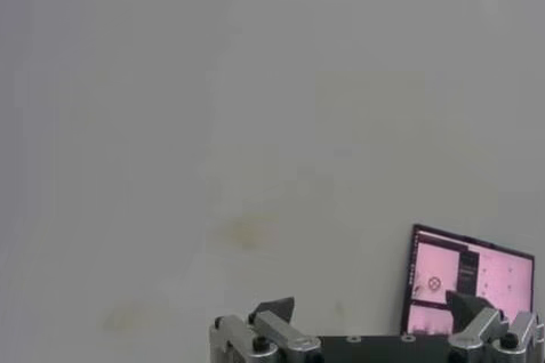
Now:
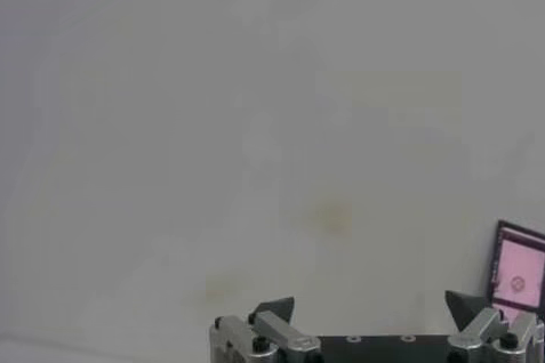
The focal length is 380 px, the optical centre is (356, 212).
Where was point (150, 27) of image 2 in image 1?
[19, 32]
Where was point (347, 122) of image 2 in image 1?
[256, 133]
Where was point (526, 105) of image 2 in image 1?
[434, 112]
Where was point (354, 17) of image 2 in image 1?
[258, 26]
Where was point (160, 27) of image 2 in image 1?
[33, 32]
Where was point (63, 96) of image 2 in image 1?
out of view
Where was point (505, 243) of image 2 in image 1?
[421, 246]
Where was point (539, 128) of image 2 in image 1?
[447, 134]
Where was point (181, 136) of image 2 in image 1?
[66, 153]
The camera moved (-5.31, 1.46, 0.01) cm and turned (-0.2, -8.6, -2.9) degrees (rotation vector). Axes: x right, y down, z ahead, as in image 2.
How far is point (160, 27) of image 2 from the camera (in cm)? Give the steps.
In image 1: (33, 32)
Lens distortion: small
Without the rotation = (33, 32) rotated by (0.2, 8.6, 2.9) degrees = (128, 36)
Shift in x = 128 − 160 = -32 px
Pixels from centre = 128 − 356 = -228 px
Depth = (focal length × move right − pixels from centre × move ahead) ÷ shift = (380 × (-5.31) − (-228) × 0.01) ÷ (-32) = (-2017.8 − (-2.28)) ÷ (-32) = -2015.52 ÷ (-32) = 63.0 cm
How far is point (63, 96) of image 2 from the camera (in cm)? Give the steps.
In image 1: out of view, so can't triangulate
Depth by eye ≈ 59.7 cm
